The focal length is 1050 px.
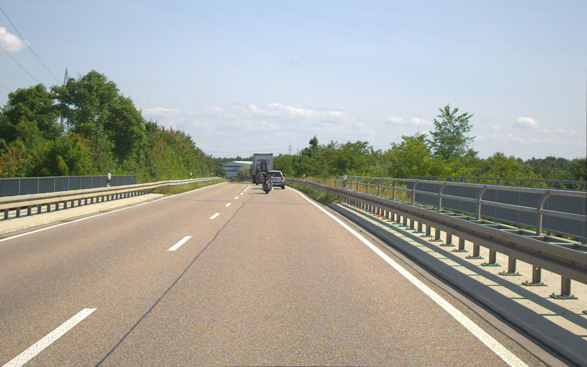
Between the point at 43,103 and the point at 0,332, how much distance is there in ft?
214

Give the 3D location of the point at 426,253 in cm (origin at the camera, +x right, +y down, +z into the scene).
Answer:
(225, 122, 1750)

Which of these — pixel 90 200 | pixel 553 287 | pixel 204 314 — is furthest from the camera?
pixel 90 200

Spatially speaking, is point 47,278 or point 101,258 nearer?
point 47,278

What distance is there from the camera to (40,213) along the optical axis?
29.5 m

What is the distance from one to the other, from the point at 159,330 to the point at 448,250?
30.4 ft

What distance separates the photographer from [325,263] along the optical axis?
16.3 m

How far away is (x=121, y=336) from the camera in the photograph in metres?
9.36

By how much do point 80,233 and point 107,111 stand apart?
157 ft

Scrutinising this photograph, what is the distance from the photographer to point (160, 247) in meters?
19.2

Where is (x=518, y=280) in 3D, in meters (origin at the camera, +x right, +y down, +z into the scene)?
(2.90, 1.29, 13.42)

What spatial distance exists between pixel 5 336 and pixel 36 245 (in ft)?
34.2

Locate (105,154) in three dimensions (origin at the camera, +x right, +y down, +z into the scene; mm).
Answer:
(-11264, -1532, 63345)

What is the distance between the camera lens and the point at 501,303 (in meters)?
11.2

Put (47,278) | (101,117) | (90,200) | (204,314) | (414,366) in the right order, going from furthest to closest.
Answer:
(101,117) → (90,200) → (47,278) → (204,314) → (414,366)

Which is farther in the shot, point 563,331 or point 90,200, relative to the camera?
point 90,200

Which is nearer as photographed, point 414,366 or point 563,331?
point 414,366

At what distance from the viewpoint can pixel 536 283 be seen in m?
12.9

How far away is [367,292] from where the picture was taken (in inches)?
497

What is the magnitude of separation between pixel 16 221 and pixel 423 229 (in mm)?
9908

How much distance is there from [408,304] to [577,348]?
329 cm

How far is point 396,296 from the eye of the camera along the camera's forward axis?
12245 mm

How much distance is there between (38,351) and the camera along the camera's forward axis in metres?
8.49
